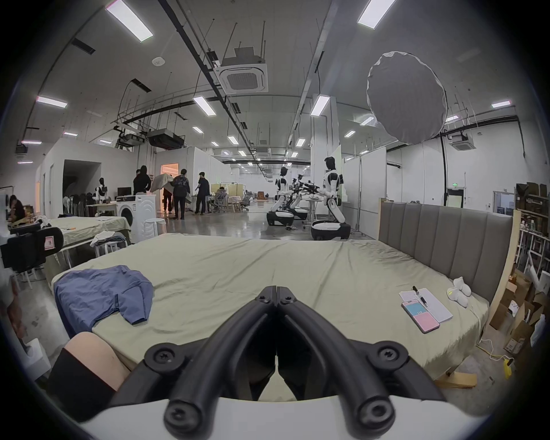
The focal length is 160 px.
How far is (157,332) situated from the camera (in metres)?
0.29

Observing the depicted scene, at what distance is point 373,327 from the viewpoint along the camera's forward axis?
342 mm

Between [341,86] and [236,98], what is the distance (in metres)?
4.61

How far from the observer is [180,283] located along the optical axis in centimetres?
55.1

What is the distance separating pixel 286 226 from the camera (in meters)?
4.04

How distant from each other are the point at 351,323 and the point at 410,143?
1.53 meters

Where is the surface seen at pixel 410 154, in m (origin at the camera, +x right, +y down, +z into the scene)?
(7.009, -3.385, 6.086)

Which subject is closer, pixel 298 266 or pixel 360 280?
pixel 360 280

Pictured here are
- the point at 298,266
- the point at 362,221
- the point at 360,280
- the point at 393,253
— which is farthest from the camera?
the point at 362,221

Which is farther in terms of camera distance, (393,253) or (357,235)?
(357,235)

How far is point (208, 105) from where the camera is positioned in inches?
146.68

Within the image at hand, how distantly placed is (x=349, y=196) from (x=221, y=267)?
4.05m

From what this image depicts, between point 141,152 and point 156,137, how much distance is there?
5.205ft

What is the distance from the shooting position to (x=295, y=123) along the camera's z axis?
22.239ft

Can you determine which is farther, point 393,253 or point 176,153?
point 176,153

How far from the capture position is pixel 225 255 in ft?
2.97

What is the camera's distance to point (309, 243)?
4.066 ft

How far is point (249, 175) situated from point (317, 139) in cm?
389.0

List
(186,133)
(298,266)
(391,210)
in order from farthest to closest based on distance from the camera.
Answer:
(186,133) → (391,210) → (298,266)

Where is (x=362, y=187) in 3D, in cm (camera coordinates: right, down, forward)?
(199.3, -74.6, 330.9)

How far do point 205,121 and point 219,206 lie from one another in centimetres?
457.5

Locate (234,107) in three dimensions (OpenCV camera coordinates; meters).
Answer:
(-1.957, -5.503, 6.604)

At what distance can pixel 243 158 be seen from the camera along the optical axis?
828.8 centimetres
